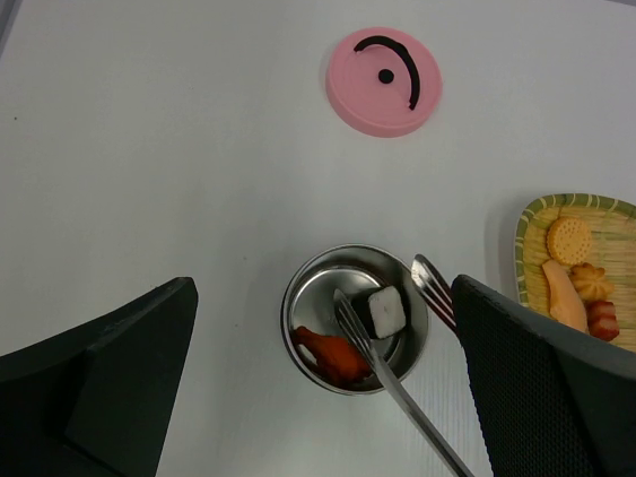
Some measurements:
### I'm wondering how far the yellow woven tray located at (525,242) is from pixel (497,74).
Approximately 209 mm

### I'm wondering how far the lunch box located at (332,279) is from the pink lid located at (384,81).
Approximately 214 mm

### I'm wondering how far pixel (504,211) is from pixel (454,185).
Approximately 58 mm

